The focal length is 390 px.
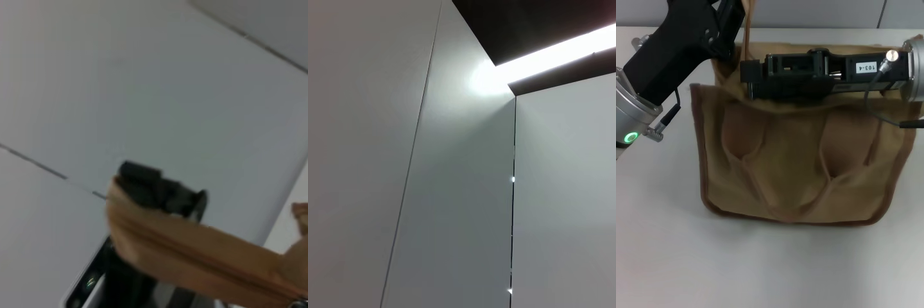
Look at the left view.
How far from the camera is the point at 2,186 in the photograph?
30.26 inches

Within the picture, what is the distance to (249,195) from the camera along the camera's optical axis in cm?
79.2

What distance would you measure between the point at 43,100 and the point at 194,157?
31.4 centimetres

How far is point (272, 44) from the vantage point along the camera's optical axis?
0.76 m

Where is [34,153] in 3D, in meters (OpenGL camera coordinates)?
(-0.230, 0.001, -0.768)

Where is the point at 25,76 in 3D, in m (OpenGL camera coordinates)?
(-0.244, 0.147, -0.758)

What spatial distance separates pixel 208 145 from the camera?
78.2 centimetres

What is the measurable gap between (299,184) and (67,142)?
46.2cm

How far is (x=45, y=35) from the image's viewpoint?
755 mm

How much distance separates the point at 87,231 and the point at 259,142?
39.1 centimetres

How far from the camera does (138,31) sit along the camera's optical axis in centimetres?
76.2

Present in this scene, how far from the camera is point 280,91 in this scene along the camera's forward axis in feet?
2.57

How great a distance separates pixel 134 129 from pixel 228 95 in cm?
20.2

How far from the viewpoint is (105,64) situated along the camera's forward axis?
0.76 metres

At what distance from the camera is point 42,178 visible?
77.2 centimetres

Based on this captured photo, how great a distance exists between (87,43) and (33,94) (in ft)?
0.47

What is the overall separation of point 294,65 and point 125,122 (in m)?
0.36

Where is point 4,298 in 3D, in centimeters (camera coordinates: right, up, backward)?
(-29.0, -28.1, -77.8)
